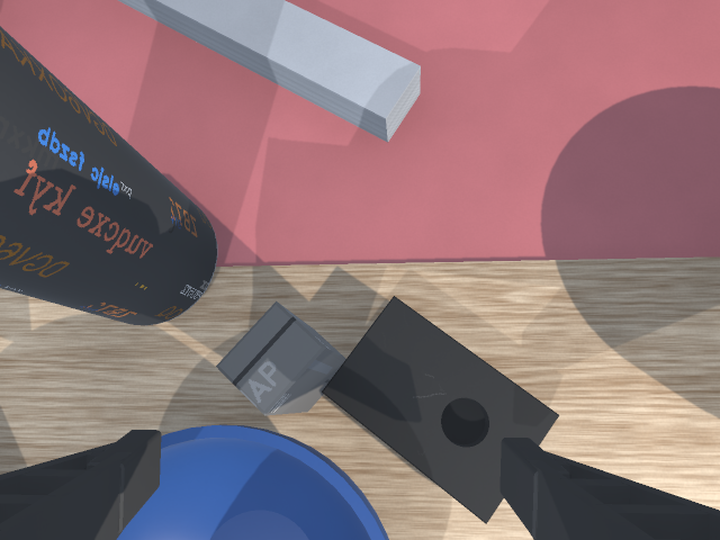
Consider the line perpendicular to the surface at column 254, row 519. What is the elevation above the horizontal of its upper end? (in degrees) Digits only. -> 90
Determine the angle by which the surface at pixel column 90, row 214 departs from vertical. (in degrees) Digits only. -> 0
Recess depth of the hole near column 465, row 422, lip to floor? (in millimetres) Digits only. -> 10
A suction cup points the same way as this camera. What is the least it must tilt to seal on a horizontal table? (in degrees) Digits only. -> 15
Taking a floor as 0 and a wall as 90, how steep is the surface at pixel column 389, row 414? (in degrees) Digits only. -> 0
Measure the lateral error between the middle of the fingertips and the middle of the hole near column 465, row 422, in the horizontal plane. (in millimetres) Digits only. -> 38
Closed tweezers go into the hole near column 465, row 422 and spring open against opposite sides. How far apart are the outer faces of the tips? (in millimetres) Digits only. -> 15
